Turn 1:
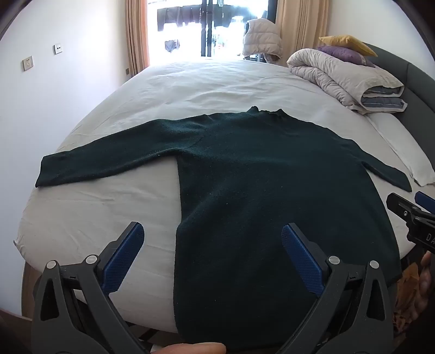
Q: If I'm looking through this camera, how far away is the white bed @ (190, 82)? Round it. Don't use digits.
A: seventy-one centimetres
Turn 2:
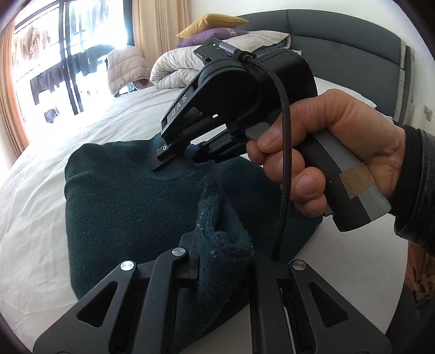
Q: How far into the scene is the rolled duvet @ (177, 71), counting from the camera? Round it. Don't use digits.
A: ninety-seven centimetres
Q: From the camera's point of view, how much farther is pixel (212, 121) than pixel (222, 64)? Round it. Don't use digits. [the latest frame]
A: four centimetres
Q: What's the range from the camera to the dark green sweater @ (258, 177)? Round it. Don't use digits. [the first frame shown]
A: thirty centimetres
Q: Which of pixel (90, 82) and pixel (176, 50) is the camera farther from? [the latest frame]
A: pixel (90, 82)
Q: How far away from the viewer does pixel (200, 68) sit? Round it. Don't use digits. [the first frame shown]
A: ninety-five centimetres
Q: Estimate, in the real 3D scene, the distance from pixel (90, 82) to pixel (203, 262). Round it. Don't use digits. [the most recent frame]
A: three hundred seventy-one centimetres
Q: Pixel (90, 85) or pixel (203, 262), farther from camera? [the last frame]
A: pixel (90, 85)
